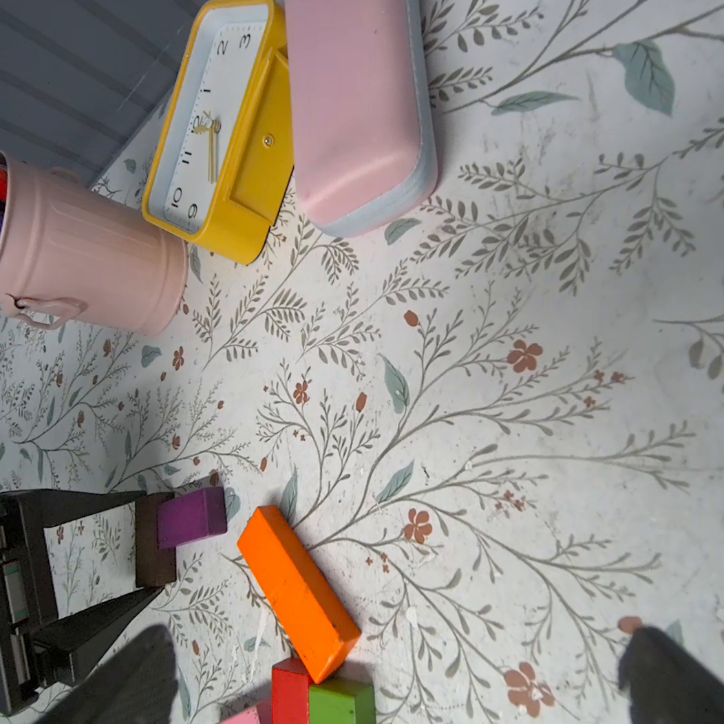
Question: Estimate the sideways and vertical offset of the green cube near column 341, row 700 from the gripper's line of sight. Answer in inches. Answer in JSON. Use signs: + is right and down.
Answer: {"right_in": -1.3, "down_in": 5.3}

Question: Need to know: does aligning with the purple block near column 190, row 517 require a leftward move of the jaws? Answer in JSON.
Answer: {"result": true}

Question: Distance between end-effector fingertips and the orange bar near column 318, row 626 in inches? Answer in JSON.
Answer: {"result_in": 6.2}

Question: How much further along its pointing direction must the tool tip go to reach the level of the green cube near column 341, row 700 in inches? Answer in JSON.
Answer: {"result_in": 2.8}

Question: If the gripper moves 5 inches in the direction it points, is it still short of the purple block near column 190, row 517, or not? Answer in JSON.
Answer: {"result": true}

